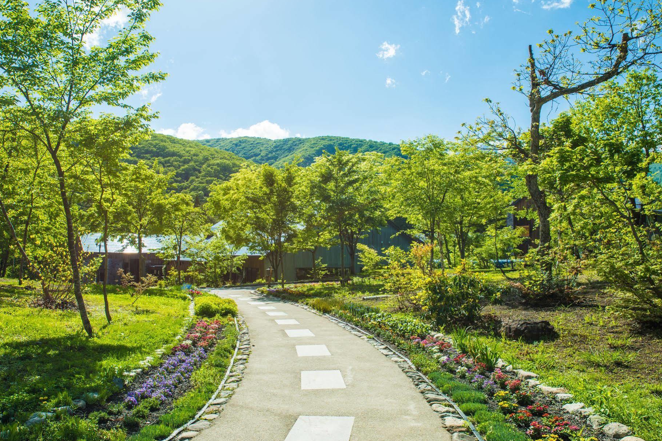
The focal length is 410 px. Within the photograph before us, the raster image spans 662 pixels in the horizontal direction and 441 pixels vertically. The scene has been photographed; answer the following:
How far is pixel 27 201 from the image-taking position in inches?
446

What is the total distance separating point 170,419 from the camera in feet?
15.3

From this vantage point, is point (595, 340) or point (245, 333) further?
point (245, 333)

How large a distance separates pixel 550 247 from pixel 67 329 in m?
13.3

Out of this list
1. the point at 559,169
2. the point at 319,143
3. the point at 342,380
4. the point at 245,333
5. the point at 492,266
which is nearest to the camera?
the point at 342,380

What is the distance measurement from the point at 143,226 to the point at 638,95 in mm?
22286

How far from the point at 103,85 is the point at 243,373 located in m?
6.24

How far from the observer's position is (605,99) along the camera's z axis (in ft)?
34.4

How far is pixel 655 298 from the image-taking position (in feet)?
22.9

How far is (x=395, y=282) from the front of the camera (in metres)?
11.8

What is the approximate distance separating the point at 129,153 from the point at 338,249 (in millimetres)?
27358

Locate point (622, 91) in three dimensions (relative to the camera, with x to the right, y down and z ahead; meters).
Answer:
(7.72, -3.42, 10.87)

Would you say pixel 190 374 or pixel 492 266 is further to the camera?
pixel 492 266

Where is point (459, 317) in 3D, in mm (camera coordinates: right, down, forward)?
(2846, 2137, 9047)

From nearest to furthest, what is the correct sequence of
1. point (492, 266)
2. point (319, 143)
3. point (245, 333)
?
point (245, 333)
point (492, 266)
point (319, 143)

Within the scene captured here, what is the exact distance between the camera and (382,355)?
25.4ft

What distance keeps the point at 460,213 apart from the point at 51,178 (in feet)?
64.4

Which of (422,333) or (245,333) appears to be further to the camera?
(245,333)

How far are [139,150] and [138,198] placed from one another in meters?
42.6

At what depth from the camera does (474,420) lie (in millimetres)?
4560

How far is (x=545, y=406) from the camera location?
469 cm

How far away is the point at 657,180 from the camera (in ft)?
40.5

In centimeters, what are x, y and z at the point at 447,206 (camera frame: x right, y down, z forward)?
(560, -69, 1968)
